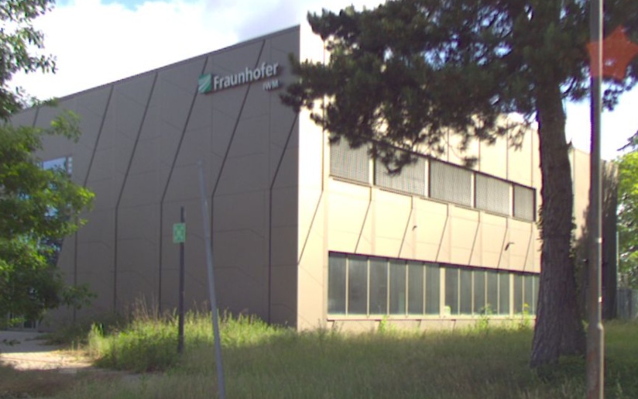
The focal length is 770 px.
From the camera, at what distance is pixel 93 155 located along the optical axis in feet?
103

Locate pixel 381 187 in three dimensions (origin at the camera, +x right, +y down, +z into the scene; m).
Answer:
(2.25, -0.41, 28.26)

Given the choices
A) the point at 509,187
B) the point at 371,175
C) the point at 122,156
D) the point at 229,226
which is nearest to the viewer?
the point at 229,226

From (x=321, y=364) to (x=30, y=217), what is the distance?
671cm

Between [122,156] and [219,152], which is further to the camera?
[122,156]

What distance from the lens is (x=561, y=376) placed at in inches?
476

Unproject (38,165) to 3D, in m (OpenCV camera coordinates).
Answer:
(-5.56, -0.65, 15.20)

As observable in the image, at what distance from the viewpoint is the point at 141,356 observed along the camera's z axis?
17185 millimetres

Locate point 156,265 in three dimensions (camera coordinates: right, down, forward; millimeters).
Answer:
(-6047, 2366, 28303)

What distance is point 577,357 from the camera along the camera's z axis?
50.2 ft

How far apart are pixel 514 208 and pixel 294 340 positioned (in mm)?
19591

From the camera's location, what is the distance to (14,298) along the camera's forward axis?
1317 cm

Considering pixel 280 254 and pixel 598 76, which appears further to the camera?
pixel 280 254

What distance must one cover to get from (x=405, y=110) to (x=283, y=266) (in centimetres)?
1390

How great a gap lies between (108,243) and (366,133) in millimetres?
19611

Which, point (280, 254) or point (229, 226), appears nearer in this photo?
point (280, 254)

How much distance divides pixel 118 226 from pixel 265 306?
8.51 m

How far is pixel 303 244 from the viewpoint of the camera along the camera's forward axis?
24.4 metres

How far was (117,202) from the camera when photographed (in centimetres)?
3009

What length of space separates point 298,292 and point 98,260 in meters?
10.4

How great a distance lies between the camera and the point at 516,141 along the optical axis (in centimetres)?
1015

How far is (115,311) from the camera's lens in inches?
1006

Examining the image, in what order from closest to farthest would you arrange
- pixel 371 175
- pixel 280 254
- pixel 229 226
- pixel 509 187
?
pixel 280 254 < pixel 229 226 < pixel 371 175 < pixel 509 187
